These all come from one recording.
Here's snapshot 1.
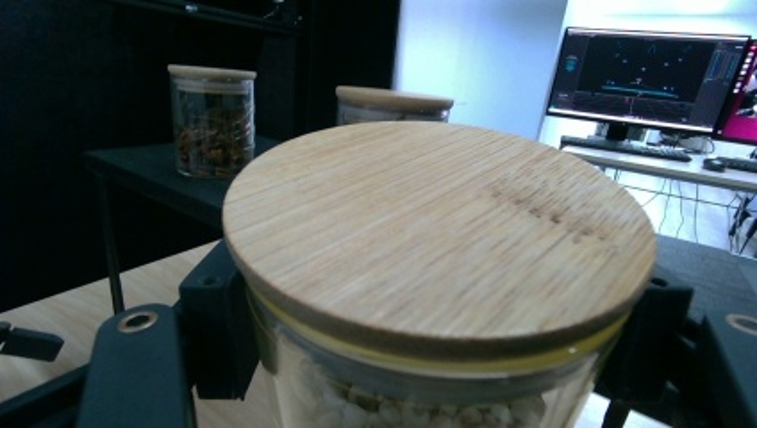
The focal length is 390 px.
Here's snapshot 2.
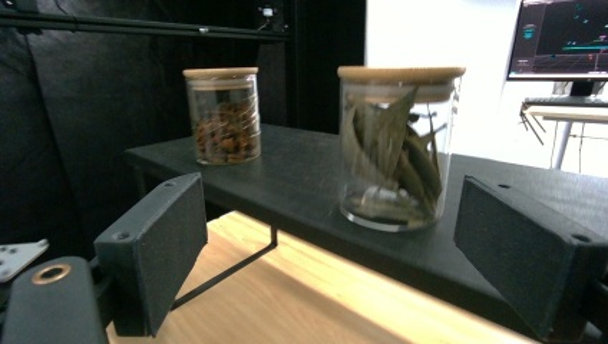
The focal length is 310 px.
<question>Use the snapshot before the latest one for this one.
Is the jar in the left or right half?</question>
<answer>Left</answer>
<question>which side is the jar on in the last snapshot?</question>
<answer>Right</answer>
